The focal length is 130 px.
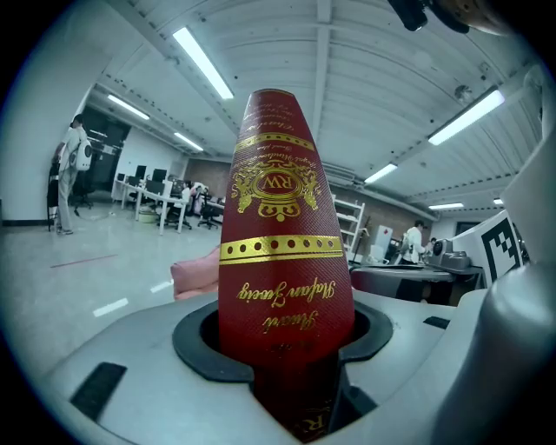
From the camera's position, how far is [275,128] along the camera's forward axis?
84 mm

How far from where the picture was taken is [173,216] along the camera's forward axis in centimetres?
264.4

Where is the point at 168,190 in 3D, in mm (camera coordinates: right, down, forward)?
(-2101, -603, 2000)

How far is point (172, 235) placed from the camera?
224.2cm

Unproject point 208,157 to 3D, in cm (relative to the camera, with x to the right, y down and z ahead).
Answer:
(-275.7, -247.0, 432.0)

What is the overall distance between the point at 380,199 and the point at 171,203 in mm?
6178

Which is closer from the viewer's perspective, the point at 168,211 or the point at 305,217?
the point at 305,217

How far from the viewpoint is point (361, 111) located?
1477 mm

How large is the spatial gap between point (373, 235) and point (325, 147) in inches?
121.19

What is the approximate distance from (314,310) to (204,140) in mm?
5276

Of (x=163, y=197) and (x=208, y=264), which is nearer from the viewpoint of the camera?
(x=208, y=264)

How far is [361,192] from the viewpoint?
3934 mm

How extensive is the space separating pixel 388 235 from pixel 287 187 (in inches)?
195.92

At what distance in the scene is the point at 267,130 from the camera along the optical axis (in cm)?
8.4

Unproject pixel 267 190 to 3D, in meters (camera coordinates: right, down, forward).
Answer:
(-0.008, -0.018, 0.073)

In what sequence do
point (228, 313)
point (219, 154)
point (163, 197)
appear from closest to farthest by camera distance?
1. point (228, 313)
2. point (163, 197)
3. point (219, 154)

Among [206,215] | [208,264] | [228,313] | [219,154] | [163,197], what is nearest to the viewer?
[228,313]

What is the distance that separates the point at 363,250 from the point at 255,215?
4.855m

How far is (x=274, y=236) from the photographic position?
0.067 meters

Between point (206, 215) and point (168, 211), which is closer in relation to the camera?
point (168, 211)

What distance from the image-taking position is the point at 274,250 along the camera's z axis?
0.213 feet

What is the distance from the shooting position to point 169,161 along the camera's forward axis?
3687mm

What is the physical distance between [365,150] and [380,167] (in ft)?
2.643
